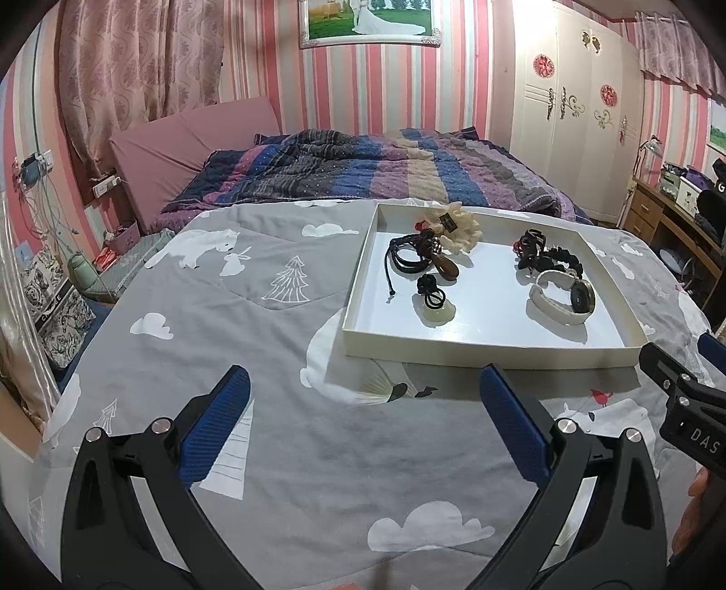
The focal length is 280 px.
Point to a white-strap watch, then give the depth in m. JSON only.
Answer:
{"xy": [563, 297], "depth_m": 0.280}

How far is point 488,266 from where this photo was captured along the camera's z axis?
1.069 ft

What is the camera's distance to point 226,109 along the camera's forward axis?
1.68 meters

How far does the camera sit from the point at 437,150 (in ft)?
5.54

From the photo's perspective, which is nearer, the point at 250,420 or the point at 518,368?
the point at 250,420

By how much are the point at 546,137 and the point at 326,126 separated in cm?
213.5

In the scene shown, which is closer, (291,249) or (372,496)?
(372,496)

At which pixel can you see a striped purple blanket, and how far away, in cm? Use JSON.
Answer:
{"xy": [386, 168], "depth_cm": 131.8}

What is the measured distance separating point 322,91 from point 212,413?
3.01 meters

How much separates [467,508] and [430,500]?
1.03 inches

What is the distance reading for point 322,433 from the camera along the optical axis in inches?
7.08

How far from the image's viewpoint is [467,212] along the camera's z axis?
1.200 feet

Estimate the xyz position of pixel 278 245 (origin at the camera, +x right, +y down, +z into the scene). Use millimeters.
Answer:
(-114, -60, 366)

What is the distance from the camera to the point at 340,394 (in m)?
0.20

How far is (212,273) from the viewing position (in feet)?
1.07

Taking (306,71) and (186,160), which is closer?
(186,160)

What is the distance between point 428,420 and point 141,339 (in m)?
0.30

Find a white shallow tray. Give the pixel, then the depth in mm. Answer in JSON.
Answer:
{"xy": [490, 352], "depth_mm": 199}

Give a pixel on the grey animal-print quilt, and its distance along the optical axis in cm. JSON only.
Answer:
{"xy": [272, 454], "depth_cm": 16.5}

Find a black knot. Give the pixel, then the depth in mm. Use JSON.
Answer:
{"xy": [436, 307], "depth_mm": 255}

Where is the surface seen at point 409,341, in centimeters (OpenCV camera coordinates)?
(3.5, 3.9, 20.5)

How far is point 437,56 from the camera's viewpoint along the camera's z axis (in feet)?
6.30
